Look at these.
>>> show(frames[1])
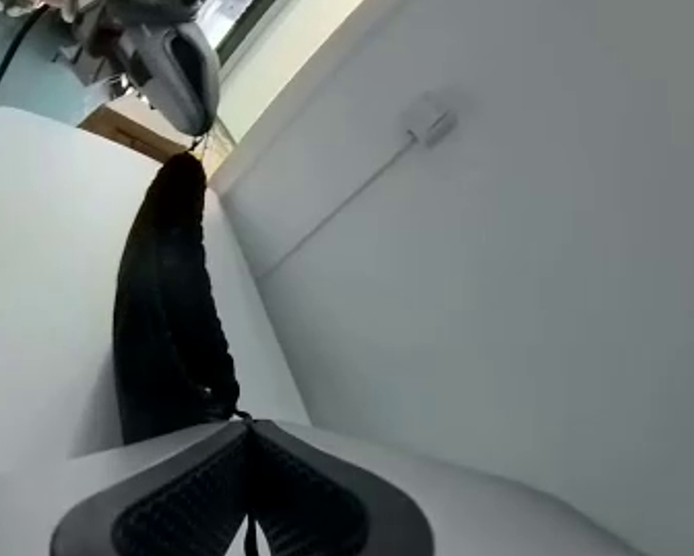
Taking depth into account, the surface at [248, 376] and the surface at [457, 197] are 0.508 meters apart.
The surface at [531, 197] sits 0.547 meters from the camera.
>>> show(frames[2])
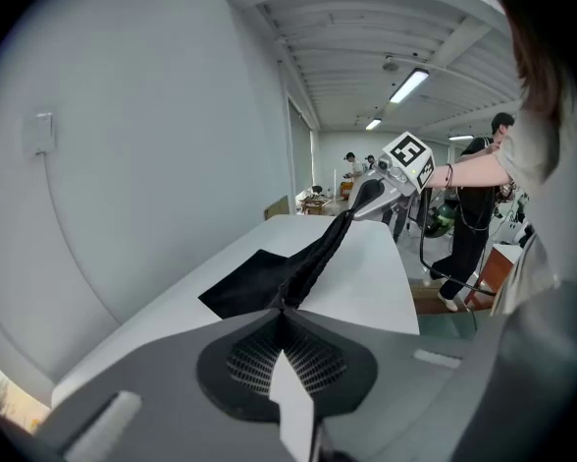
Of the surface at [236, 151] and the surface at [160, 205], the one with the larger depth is the surface at [236, 151].
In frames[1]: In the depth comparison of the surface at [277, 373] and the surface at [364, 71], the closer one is the surface at [277, 373].
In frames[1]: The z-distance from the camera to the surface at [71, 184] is 0.387 meters.
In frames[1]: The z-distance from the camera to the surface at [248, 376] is 0.491 meters.
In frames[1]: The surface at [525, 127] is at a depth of 0.551 meters.
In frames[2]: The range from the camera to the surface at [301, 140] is 3.610 meters.
